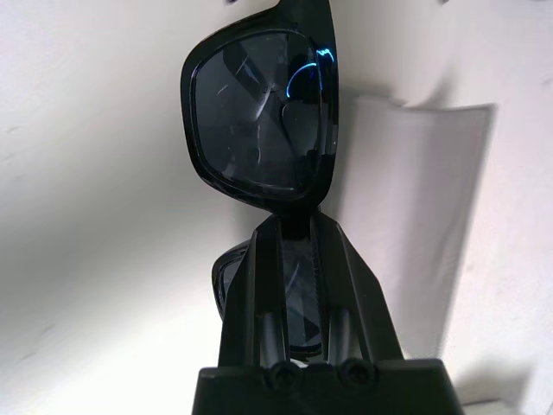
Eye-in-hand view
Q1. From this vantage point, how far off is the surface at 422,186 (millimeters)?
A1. 219 mm

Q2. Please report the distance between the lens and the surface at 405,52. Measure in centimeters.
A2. 19.6 cm

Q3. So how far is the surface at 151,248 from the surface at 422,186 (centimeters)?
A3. 17.0 cm

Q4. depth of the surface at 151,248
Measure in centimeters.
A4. 17.8 cm

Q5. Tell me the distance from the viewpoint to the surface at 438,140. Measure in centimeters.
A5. 21.6 cm

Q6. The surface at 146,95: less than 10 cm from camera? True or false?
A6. false

